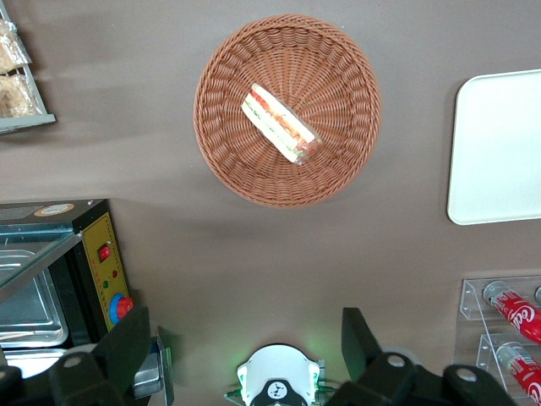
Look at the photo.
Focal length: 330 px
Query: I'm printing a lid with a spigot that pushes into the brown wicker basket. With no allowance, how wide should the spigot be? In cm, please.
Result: ~27.6 cm
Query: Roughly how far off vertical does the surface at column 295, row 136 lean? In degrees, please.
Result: ~57 degrees
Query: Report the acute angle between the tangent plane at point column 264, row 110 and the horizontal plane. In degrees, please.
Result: ~46 degrees
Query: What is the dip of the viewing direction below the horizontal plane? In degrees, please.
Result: ~71 degrees
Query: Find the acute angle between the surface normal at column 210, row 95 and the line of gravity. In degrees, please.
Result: ~61 degrees
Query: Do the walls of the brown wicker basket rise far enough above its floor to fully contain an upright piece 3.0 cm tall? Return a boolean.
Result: true
